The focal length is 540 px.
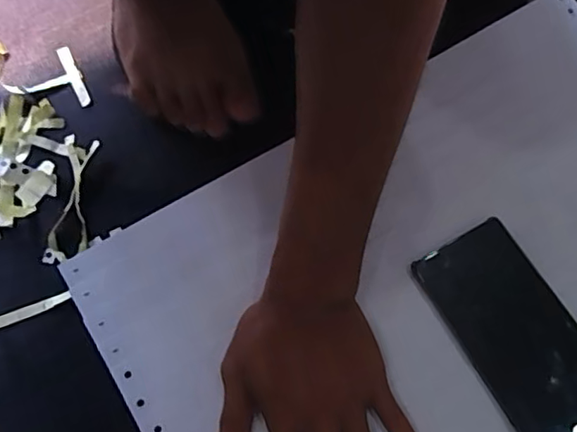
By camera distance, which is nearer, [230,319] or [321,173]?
[321,173]

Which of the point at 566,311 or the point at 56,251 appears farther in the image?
the point at 56,251

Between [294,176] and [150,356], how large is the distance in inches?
7.10

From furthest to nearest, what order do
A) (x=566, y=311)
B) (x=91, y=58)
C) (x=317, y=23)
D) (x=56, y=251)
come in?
(x=91, y=58)
(x=56, y=251)
(x=566, y=311)
(x=317, y=23)

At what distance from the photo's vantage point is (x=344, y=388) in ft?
1.117

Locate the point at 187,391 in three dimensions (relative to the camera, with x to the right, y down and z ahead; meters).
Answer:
(-0.070, 0.125, 0.385)

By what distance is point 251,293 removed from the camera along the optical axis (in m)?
0.404

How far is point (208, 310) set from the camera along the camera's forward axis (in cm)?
40.4

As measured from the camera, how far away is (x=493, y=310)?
1.211 feet

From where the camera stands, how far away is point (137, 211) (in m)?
0.459

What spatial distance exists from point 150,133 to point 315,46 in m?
0.223

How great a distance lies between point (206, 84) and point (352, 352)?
0.250 meters

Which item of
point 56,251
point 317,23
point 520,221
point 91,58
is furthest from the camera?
point 91,58

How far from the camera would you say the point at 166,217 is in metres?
0.438

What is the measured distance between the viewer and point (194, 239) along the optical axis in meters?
0.428

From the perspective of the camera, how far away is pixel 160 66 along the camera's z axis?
46.1cm

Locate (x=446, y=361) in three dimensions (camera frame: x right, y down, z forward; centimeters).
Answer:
(11.2, 10.4, 36.5)

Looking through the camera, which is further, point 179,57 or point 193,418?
point 179,57

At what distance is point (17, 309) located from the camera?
1.387ft

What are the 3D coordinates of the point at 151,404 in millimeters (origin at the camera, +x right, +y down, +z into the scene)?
(-94, 133, 383)

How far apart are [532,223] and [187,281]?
0.266 meters

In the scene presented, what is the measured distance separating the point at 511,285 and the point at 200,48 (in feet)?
1.009

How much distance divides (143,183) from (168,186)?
1.9cm
